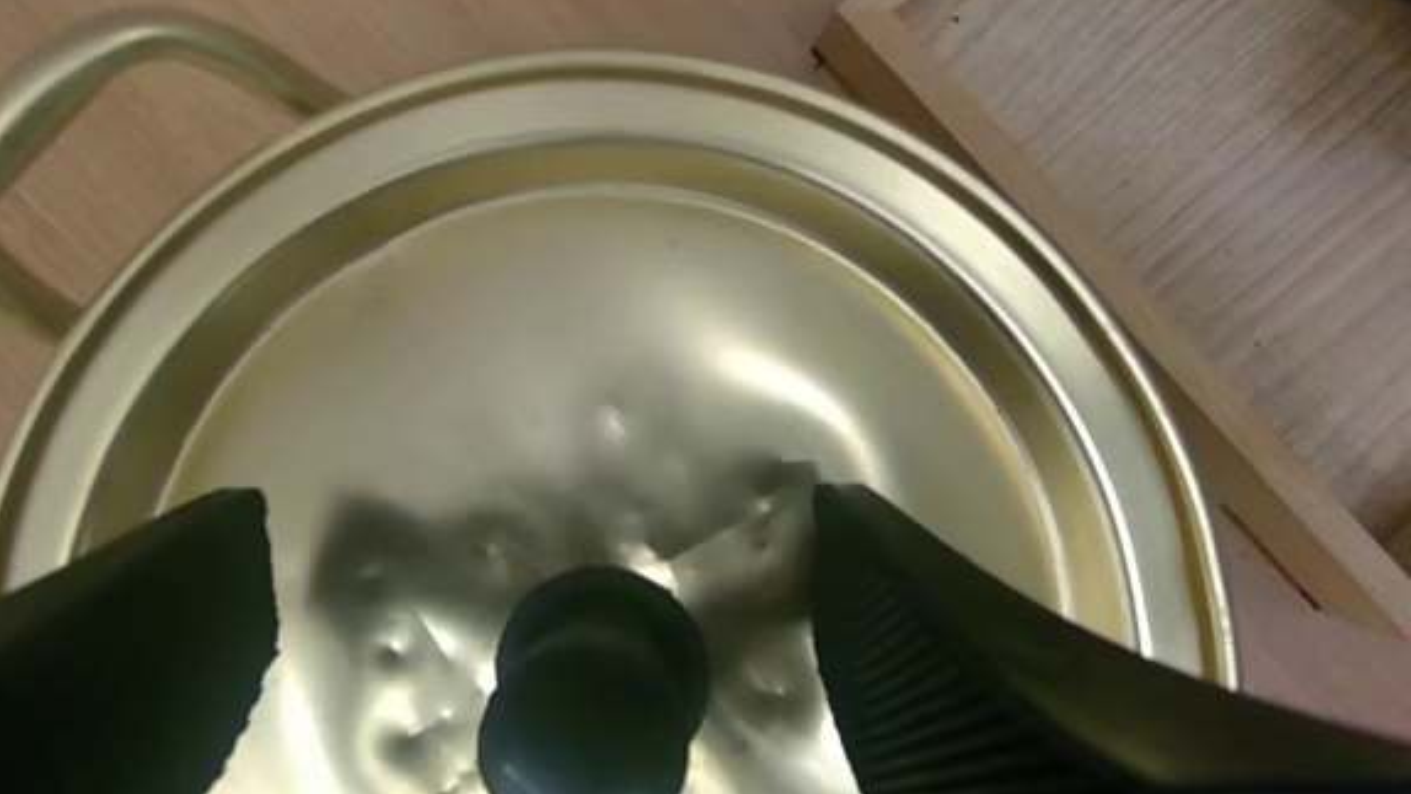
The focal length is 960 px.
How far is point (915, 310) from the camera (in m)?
0.14
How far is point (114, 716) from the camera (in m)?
0.08
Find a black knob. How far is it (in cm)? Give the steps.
Location: (591, 674)
Opposite edges: (495, 690), (694, 735)
Size in pixels = sqrt((694 - 495)^2 + (735 - 690)^2) = 204 px
True size ≈ 2.2 cm
Depth = focal length * true size / size in pixels = 960 * 2.2 / 204 = 10.4 cm
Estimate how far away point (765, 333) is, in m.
0.14
